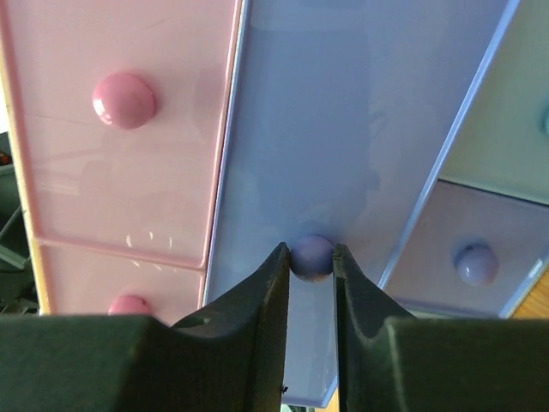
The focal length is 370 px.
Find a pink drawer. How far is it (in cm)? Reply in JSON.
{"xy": [122, 182], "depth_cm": 14.8}
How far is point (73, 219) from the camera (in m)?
0.16
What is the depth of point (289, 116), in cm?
12.9
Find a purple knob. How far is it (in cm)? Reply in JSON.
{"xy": [475, 261], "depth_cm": 17.3}
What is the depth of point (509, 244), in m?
0.18
